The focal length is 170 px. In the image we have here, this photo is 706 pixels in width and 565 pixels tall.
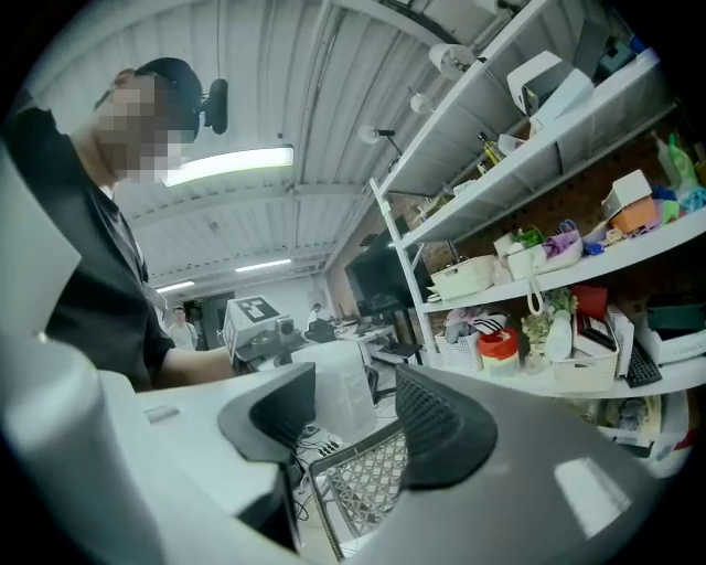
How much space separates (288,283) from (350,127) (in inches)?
162.15

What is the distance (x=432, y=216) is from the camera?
2.432ft

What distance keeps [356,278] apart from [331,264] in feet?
8.26

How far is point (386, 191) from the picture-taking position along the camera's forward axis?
3.405ft

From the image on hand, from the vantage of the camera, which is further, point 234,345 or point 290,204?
point 290,204

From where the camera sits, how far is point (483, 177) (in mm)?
466

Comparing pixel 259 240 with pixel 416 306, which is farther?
pixel 259 240

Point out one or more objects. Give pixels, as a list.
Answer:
- container [340, 388]

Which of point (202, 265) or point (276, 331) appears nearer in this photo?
point (276, 331)

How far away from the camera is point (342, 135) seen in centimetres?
141.9

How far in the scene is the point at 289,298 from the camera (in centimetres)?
456.2

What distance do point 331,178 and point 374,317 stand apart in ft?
6.60

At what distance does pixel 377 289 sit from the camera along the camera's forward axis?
64.71 inches

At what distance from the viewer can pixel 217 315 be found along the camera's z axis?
3.78 meters

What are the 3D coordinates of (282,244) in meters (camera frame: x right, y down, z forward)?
(-1.497, -0.804, 3.377)

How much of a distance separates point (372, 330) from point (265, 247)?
8.926 ft

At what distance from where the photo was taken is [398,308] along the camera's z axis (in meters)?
1.42

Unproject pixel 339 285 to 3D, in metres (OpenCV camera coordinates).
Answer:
(-0.349, 0.087, 4.244)
